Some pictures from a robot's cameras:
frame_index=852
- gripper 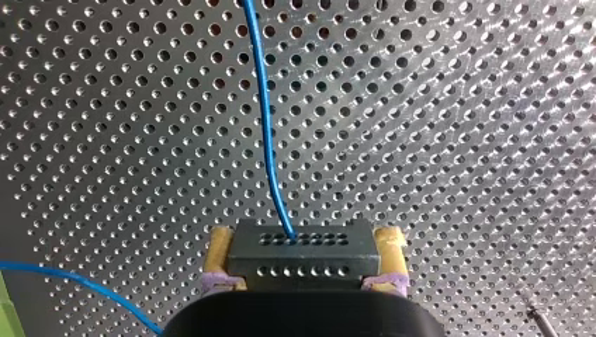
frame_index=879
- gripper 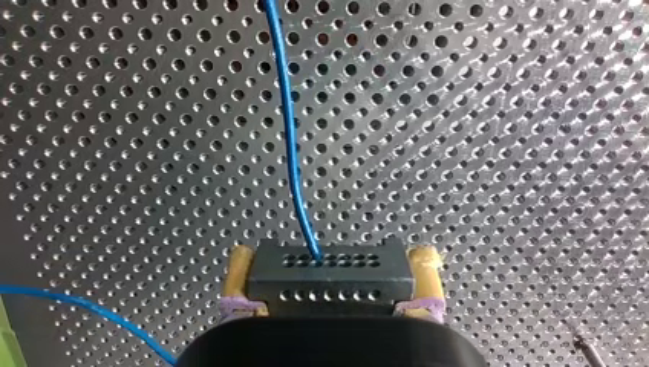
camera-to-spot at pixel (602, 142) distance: 13.6 in
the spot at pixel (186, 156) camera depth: 14.0 in
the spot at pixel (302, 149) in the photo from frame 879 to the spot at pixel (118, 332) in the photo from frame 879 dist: 10.5 in
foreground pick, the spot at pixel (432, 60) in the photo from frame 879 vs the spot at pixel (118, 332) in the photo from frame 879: the spot at pixel (432, 60) in the photo from frame 879
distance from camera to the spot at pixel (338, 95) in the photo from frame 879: 13.0 in
